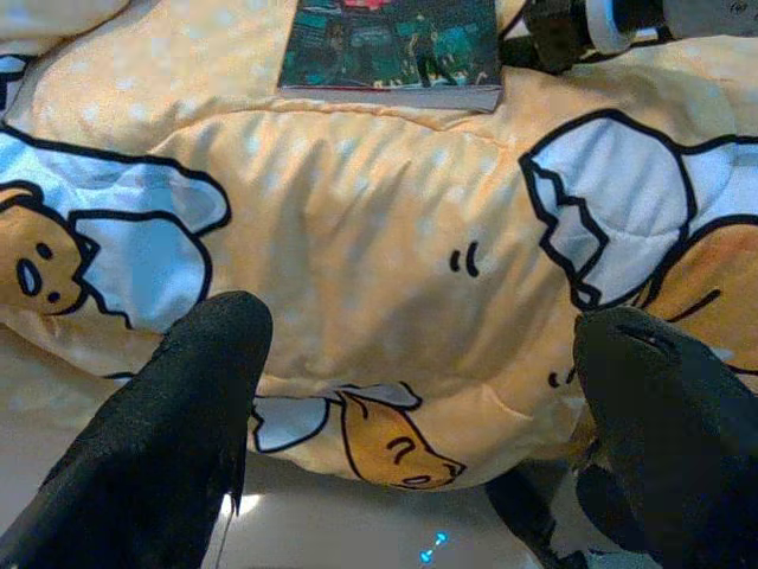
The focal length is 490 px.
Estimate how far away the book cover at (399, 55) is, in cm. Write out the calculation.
True span ≈ 13.7 cm
Edge pixels: (286, 55), (496, 55)
Span in pixels = 496 - 286 = 210 px
Distance = focal length × true span / span in pixels = 490 × 13.7 / 210 = 32.0 cm
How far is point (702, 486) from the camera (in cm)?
6.4
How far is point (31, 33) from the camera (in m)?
0.30
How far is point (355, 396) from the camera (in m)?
0.49
